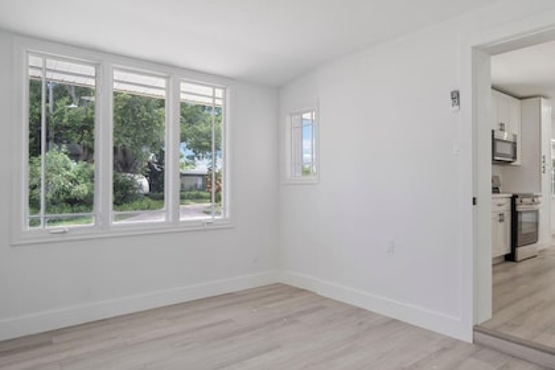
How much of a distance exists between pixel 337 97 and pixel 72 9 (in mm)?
2341

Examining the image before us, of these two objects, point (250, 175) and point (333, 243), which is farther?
point (250, 175)

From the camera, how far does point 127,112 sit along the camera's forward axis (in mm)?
3966

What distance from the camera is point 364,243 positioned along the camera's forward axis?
3548 millimetres

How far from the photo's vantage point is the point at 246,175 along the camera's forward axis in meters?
4.61

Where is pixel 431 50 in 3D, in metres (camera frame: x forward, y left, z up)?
(2.95, -1.30, 1.12)

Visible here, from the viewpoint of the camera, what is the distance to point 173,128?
4176mm

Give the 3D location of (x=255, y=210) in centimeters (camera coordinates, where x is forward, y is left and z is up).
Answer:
(467, 23, -33)

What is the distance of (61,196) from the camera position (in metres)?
3.62

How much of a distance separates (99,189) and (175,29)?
164 centimetres

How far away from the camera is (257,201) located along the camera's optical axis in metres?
4.69

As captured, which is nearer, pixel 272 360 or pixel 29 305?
pixel 272 360

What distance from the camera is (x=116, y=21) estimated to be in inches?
125

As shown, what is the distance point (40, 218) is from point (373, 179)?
2.97m

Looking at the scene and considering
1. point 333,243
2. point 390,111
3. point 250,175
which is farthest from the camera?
point 250,175

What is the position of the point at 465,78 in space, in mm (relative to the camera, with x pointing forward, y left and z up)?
(2657, -1456, 819)

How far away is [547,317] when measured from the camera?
2655 mm

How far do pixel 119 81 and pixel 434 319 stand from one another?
3.68 m

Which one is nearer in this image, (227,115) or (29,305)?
(29,305)

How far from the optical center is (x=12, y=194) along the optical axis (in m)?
3.36

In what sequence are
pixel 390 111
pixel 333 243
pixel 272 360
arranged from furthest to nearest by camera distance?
pixel 333 243 > pixel 390 111 > pixel 272 360

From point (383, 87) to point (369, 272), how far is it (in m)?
1.78

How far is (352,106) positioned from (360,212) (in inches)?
42.8
